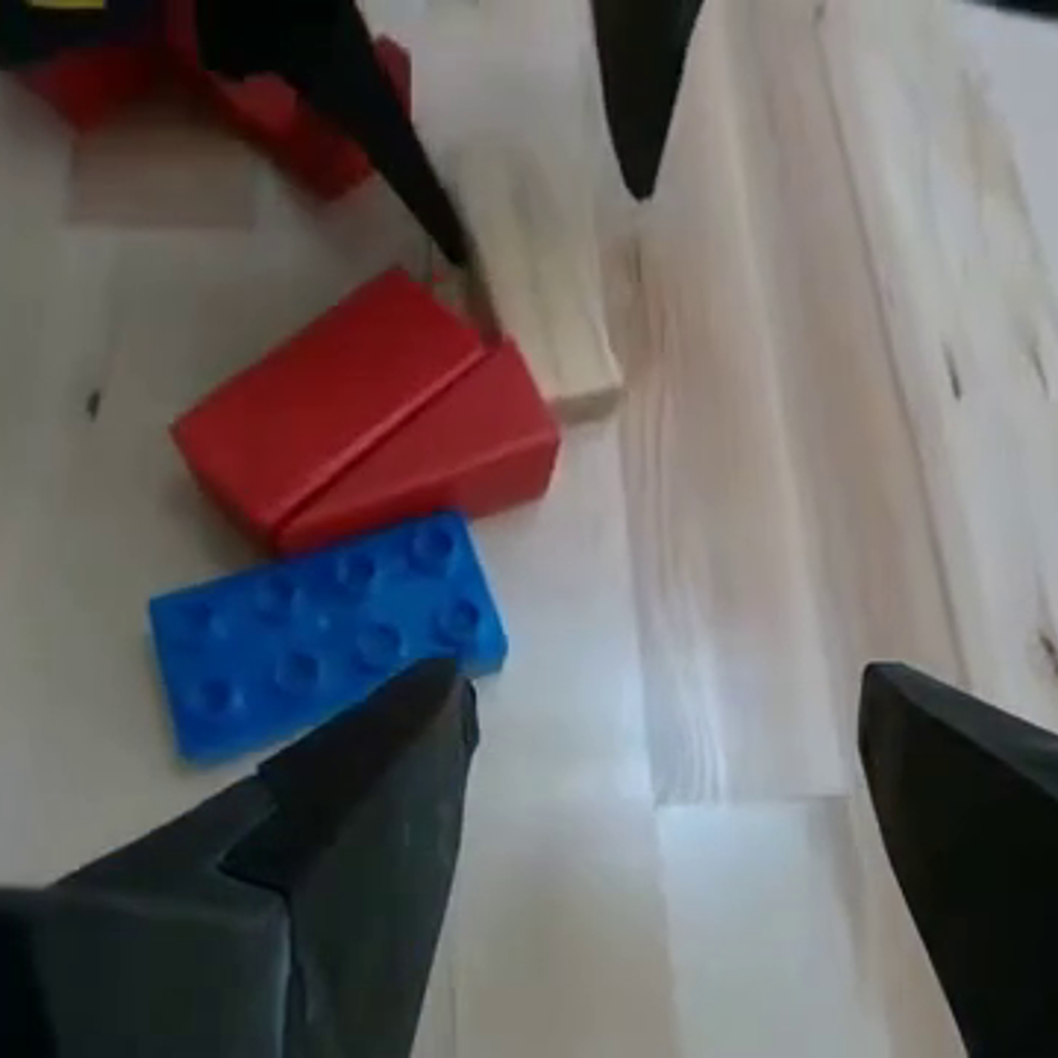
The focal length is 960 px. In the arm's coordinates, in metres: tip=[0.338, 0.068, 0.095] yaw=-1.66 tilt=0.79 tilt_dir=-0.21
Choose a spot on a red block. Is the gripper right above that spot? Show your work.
Red block: at (301, 412)
Going straight down, the gripper lands at: (576, 820)
Offset right in the picture ≈ -0.061 m
Offset up in the picture ≈ 0.072 m
Picture right, in the arm's axes = (cos(yaw), sin(yaw)) = (cos(-1.66), sin(-1.66)) = (-0.089, -0.996)
Picture up, in the arm's axes = (-sin(yaw), cos(yaw)) = (0.996, -0.089)
Move = offset right · picture right + offset up · picture up = -0.061 · (-0.089, -0.996) + 0.072 · (0.996, -0.089) = (0.077, 0.054) m
New position = tip + move = (0.338, 0.068) + (0.077, 0.054) = (0.415, 0.122) m
Distance to move = √(0.077² + 0.054²) = 0.094 m
Lined up (within 0.02 m)? 0.094 ≥ 0.02, so no
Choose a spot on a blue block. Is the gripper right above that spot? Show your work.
Blue block: at (283, 636)
Going straight down, the gripper lands at: (576, 820)
Offset right in the picture ≈ -0.060 m
Offset up in the picture ≈ 0.030 m
Picture right, in the arm's axes = (cos(yaw), sin(yaw)) = (cos(-1.66), sin(-1.66)) = (-0.089, -0.996)
Picture up, in the arm's axes = (-sin(yaw), cos(yaw)) = (0.996, -0.089)
Move = offset right · picture right + offset up · picture up = -0.060 · (-0.089, -0.996) + 0.030 · (0.996, -0.089) = (0.035, 0.057) m
New position = tip + move = (0.338, 0.068) + (0.035, 0.057) = (0.373, 0.125) m
Distance to move = √(0.035² + 0.057²) = 0.067 m
Lined up (within 0.02 m)? 0.067 ≥ 0.02, so no
